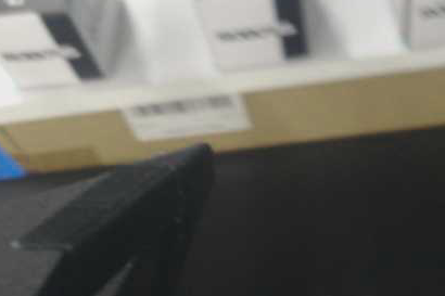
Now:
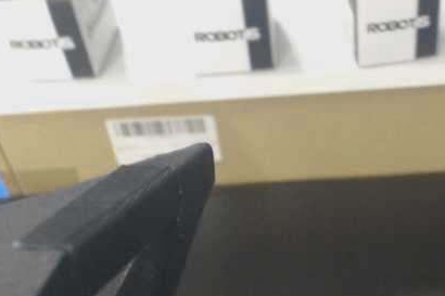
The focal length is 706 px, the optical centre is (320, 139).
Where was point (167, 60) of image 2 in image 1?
[185, 48]
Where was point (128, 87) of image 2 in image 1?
[146, 88]
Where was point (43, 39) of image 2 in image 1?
[41, 50]
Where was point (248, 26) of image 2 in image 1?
[280, 22]
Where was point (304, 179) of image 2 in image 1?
[342, 138]
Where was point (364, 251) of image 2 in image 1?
[414, 225]
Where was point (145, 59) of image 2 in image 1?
[160, 47]
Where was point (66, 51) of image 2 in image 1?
[70, 59]
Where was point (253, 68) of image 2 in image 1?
[286, 58]
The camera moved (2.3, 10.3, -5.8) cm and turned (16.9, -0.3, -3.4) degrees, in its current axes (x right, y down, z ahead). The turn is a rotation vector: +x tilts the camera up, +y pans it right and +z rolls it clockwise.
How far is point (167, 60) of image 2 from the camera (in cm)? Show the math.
Same point in image 1: (185, 48)
Lens distortion: small
With the camera's turn undone = (185, 48) rotated by (-16.9, 0.3, 3.4) degrees = (188, 250)
Parallax in y = 250 - 60 = 190 px
Pixels from centre = 250 - 139 = 111 px
Depth = (focal length * move down - pixels from centre * move ahead) / parallax = (706 * 10.3 - 111 * (-5.8)) / 190 = (7271.8 - (-643.8)) / 190 = 7915.6 / 190 = 41.7 cm
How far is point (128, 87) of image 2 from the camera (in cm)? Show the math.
Same point in image 1: (146, 88)
Lens distortion: small
With the camera's turn undone = (146, 88) rotated by (-16.9, 0.3, 3.4) degrees = (144, 288)
Parallax in y = 288 - 87 = 201 px
Pixels from centre = 288 - 139 = 149 px
Depth = (focal length * move down - pixels from centre * move ahead) / parallax = (706 * 10.3 - 149 * (-5.8)) / 201 = (7271.8 - (-864.2)) / 201 = 8136 / 201 = 40.5 cm
